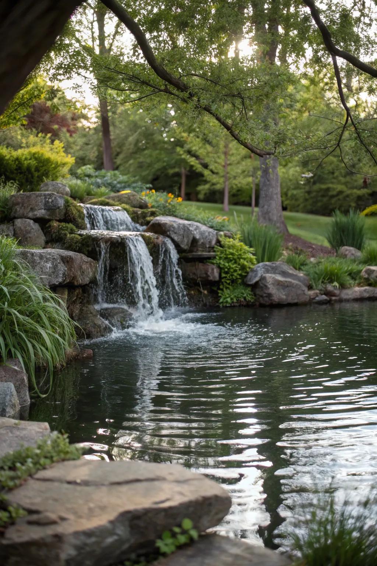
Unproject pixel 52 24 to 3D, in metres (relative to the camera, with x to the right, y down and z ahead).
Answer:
(-0.71, -1.35, 2.69)

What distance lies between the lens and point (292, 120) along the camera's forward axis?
13242 millimetres

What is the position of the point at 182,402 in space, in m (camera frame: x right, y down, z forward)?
(-0.06, 1.15, 4.94)

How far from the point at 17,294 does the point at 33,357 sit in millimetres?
929

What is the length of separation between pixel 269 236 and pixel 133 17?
803 centimetres

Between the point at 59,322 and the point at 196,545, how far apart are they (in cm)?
430

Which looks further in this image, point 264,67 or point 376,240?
point 376,240

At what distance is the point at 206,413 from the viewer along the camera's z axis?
4617 mm

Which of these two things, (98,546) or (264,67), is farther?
(264,67)

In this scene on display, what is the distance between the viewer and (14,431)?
305 centimetres

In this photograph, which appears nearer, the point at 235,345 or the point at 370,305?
the point at 235,345

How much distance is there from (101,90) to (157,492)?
515 cm

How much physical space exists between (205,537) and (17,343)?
363 centimetres

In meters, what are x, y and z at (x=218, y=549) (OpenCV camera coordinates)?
(0.12, 1.10, 2.12)

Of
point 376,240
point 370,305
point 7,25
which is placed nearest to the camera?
point 7,25

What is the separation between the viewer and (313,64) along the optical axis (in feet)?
22.4

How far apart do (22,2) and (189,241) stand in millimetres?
9197

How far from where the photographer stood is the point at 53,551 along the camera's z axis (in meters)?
1.92

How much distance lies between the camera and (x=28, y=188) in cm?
1327

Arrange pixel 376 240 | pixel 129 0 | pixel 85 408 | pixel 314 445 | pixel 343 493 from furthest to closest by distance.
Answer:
pixel 376 240
pixel 129 0
pixel 85 408
pixel 314 445
pixel 343 493

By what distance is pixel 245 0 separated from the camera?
6.38m

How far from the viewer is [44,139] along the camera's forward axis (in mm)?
18906

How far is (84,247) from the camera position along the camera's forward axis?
9.76 m
